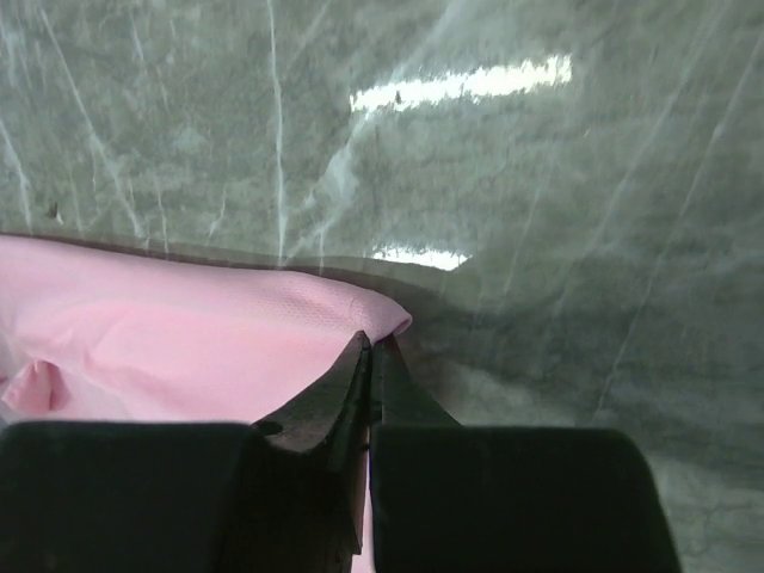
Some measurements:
<question>The pink cloth located at column 112, row 337: still ahead of the fingertips after they advance 0.03 meters in the direction they face? (Y/N)</question>
<answer>Y.</answer>
<question>Right or left: which way to slide the gripper toward the pink cloth located at column 112, row 337?</question>
<answer>Left.</answer>
